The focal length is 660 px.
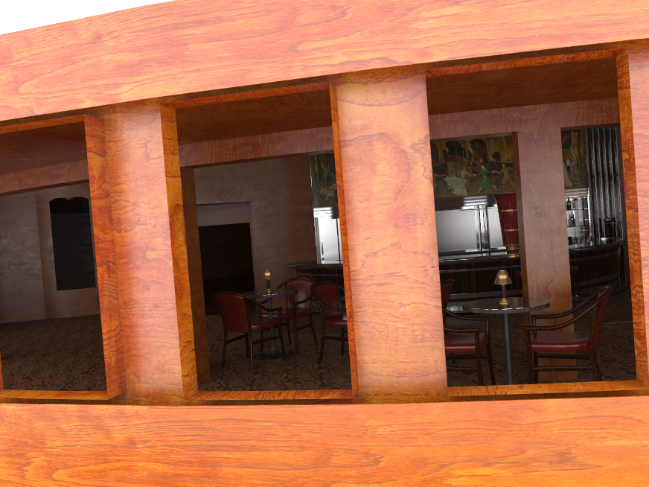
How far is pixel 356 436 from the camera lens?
9.68ft

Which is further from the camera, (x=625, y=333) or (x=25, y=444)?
(x=625, y=333)

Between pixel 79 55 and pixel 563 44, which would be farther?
pixel 79 55

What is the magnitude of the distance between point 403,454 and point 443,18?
1.89m

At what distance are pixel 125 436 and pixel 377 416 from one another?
4.16 ft

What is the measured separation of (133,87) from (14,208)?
1085 centimetres

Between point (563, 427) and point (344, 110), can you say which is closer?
point (563, 427)

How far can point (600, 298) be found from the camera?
4.57m

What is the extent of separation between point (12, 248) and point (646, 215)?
12295mm

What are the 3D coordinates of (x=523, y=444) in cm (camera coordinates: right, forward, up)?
(85, 282, -86)

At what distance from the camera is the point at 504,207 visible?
299 inches

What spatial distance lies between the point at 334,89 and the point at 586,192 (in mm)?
13293

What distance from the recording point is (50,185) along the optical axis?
6955mm

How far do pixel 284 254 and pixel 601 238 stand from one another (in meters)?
6.99

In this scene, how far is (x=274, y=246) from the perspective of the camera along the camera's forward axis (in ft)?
47.4

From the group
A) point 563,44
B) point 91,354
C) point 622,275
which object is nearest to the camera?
point 563,44

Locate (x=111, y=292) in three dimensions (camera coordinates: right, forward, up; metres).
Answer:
(-1.10, 3.40, -0.25)

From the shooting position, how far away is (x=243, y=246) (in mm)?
28021

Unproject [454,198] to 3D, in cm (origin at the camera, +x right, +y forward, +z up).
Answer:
(292, 1484, 101)

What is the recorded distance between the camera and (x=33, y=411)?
3405mm

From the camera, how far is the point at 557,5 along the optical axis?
2.73m

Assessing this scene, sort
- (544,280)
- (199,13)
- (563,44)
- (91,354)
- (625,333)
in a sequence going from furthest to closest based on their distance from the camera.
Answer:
(91,354)
(625,333)
(544,280)
(199,13)
(563,44)

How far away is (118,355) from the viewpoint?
135 inches
